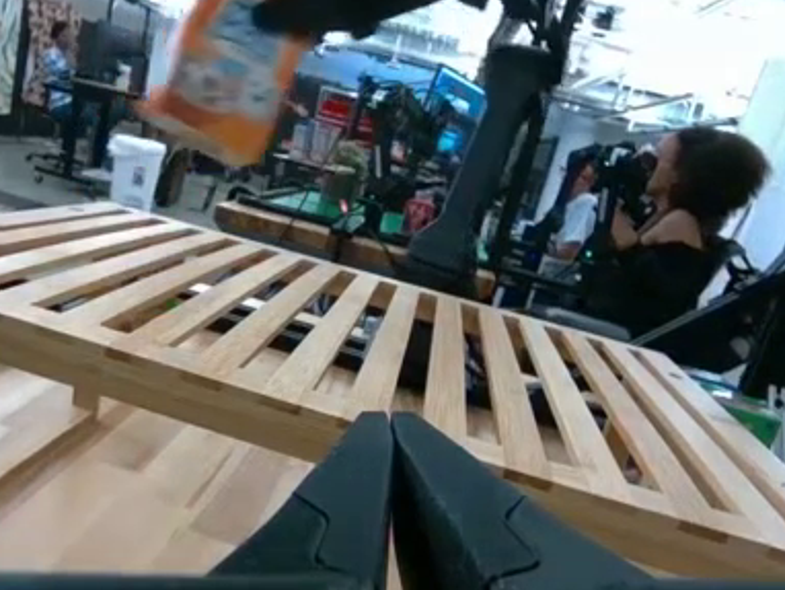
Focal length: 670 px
In the gripper's forward direction, the gap from the tips to the orange cereal box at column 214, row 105 measures 12.7 in.
In gripper coordinates, the vertical delta from the gripper's pointing axis to the orange cereal box is 1.8 in up.
Measured left/right from the fingertips, the orange cereal box sits 3.3 in to the left.
